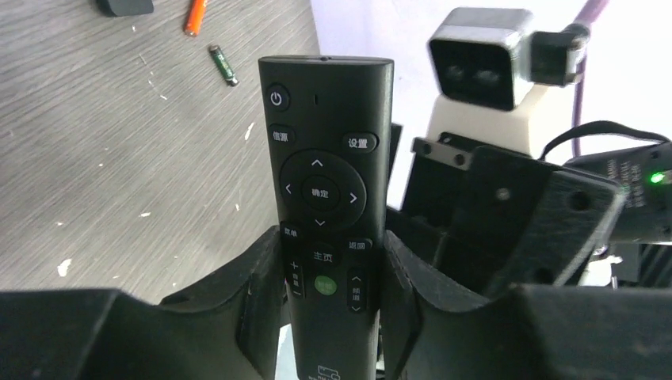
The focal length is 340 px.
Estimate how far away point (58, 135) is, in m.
0.202
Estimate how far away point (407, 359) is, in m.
0.073
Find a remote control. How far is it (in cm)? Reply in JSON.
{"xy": [326, 158], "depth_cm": 10.1}
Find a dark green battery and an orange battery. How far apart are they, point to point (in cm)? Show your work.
Dark green battery: pixel (223, 65), depth ~ 33.7 cm
Orange battery: pixel (195, 16), depth ~ 29.6 cm
Difference across the image ~ 3.1 cm
Depth difference = 33.7 - 29.6 = 4.1 cm
Total distance = sqrt(difference across the image**2 + depth difference**2) = sqrt(3.1**2 + 4.1**2) = 5.1 cm
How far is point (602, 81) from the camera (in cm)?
56.2
